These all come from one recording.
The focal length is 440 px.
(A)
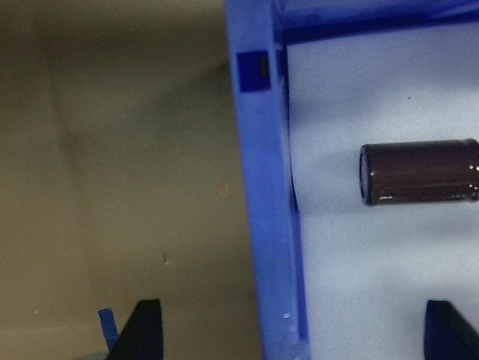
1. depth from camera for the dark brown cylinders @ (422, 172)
19.2 centimeters
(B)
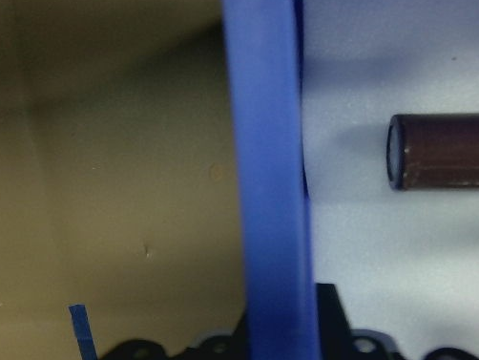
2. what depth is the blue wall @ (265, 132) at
7.5 centimeters
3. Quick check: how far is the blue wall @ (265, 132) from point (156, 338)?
20.6 centimeters
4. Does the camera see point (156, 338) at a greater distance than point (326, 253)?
Yes
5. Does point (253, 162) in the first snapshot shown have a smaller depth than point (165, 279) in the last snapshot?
Yes
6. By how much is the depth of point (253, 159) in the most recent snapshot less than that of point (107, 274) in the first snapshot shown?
20.6 centimeters
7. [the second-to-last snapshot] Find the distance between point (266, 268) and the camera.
12.1 centimeters
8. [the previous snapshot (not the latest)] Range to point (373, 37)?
20.6 centimeters
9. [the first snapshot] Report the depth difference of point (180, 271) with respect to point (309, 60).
6.5 centimeters
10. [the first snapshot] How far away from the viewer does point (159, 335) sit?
14.3 centimeters
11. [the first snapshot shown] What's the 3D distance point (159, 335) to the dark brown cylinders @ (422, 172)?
12.8 centimeters
